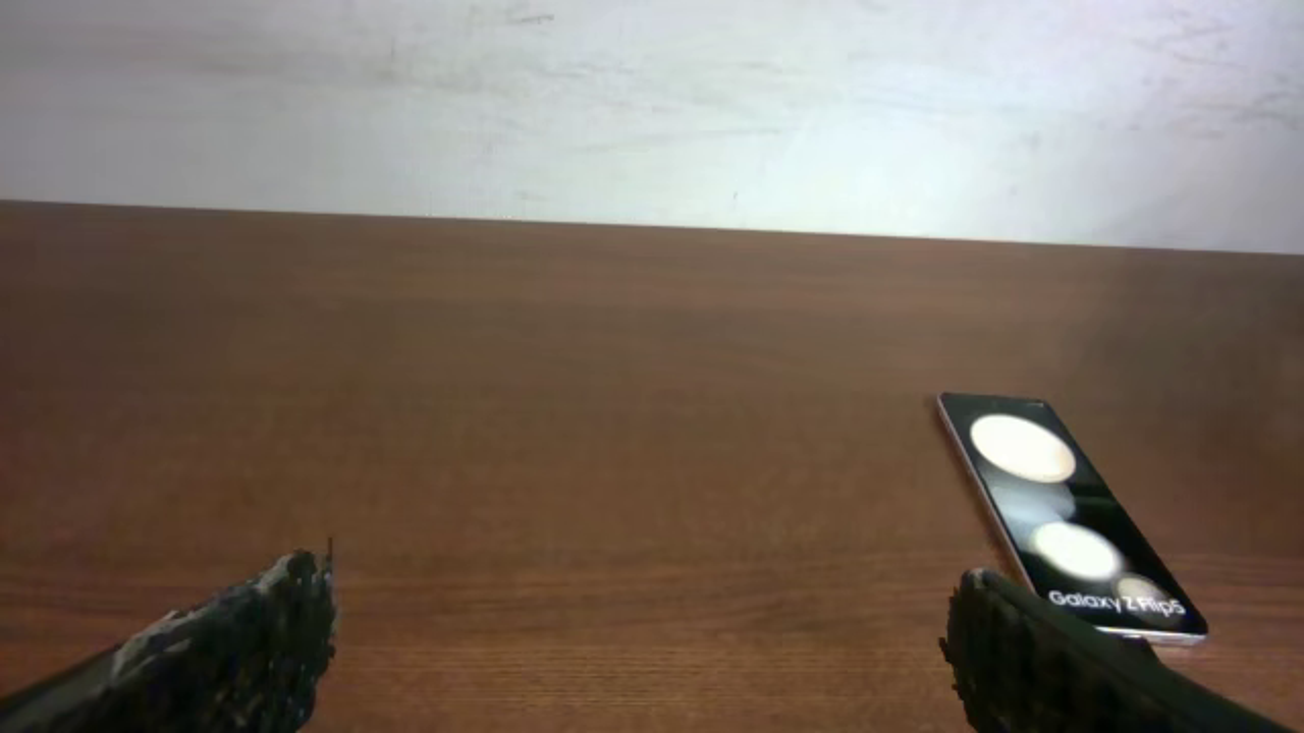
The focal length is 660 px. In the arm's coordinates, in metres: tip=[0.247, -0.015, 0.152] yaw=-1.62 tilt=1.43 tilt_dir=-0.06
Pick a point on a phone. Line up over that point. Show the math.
Phone: at (1093, 569)
Where the gripper would land: below the picture
Error right in the picture: about 0.219 m
Error up in the picture: about 0.145 m
Picture right, in the arm's axes = (cos(yaw), sin(yaw)) = (cos(-1.62), sin(-1.62)) = (-0.049, -0.999)
Picture up, in the arm's axes = (-sin(yaw), cos(yaw)) = (0.999, -0.049)
Move = error right * picture right + error up * picture up = 0.219 * (-0.049, -0.999) + 0.145 * (0.999, -0.049) = (0.134, -0.226) m
New position = tip + move = (0.247, -0.015) + (0.134, -0.226) = (0.381, -0.241) m
Distance to move = sqrt(0.134^2 + (-0.226)^2) = 0.263 m
Lined up already (within 0.02 m)? 0.263 >= 0.02, so no
